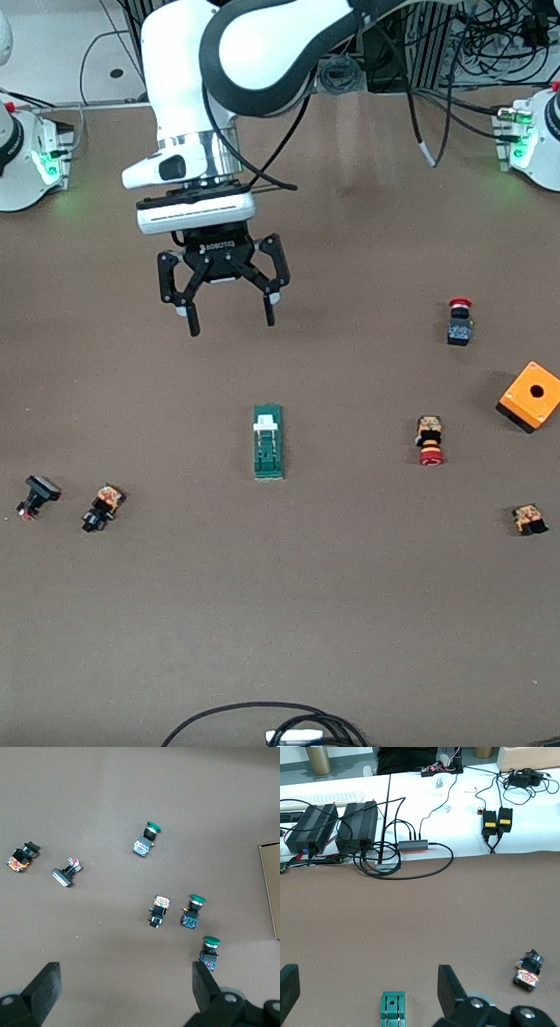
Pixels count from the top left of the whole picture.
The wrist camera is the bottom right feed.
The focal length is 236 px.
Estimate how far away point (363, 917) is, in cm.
61.1
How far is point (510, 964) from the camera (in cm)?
48.1
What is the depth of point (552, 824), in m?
0.779
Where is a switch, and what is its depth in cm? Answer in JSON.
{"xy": [393, 1013], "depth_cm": 40.4}
